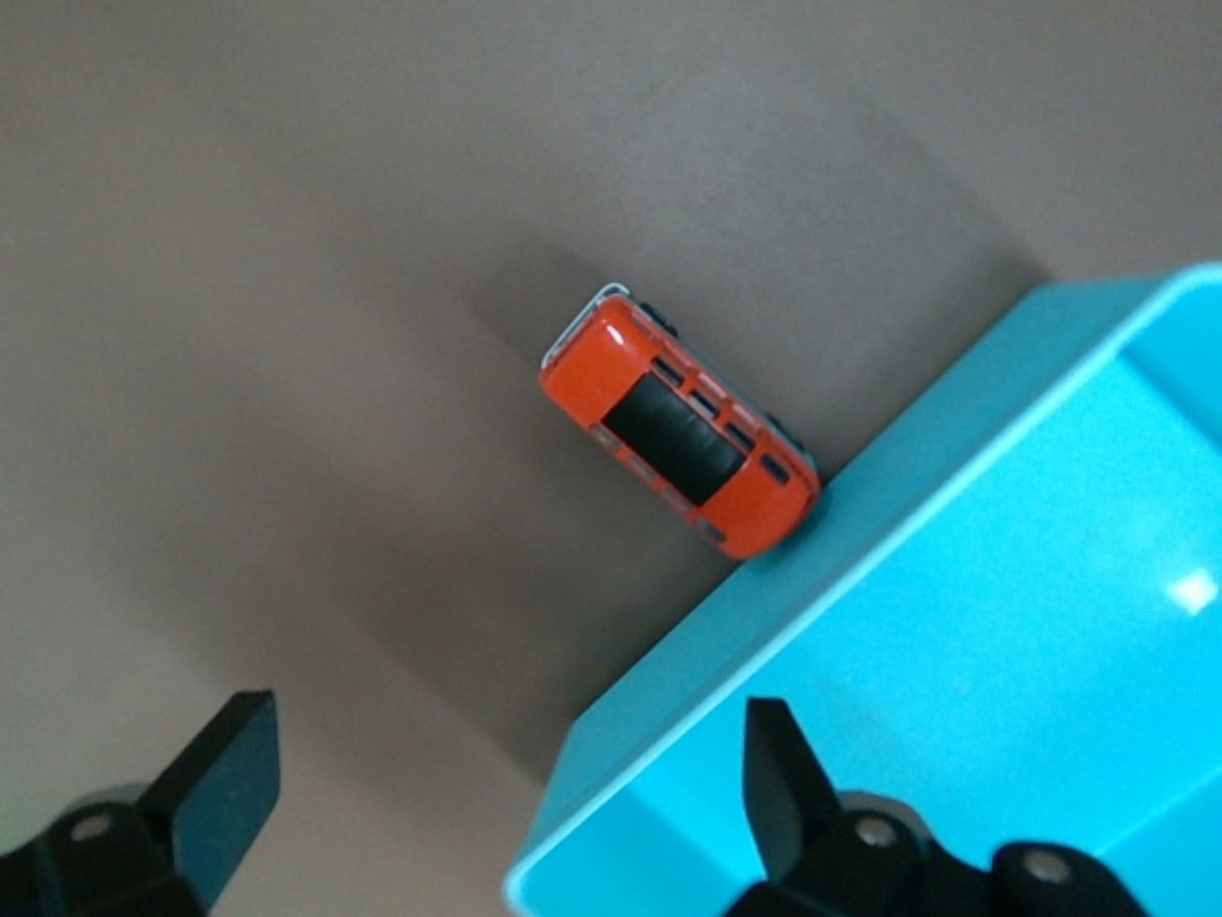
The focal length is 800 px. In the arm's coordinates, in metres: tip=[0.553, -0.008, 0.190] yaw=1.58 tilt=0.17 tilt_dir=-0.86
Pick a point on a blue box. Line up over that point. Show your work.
Blue box: pixel (987, 624)
Going straight down, the gripper lands at: (598, 464)
Error right in the image ≈ 0.174 m
Error up in the image ≈ -0.071 m
Image right, in the arm's axes = (cos(yaw), sin(yaw)) = (cos(1.58), sin(1.58)) = (-0.009, 1.000)
Image up, in the arm's axes = (-sin(yaw), cos(yaw)) = (-1.000, -0.009)
Move = error right · image right + error up · image up = 0.174 · (-0.009, 1.000) + (-0.071) · (-1.000, -0.009) = (0.069, 0.175) m
Target = tip + move = (0.553, -0.008) + (0.069, 0.175) = (0.622, 0.167) m
Length of the move = √(0.069² + 0.175²) = 0.188 m
Lined up before the move (within 0.02 m)? 0.188 ≥ 0.02, so no
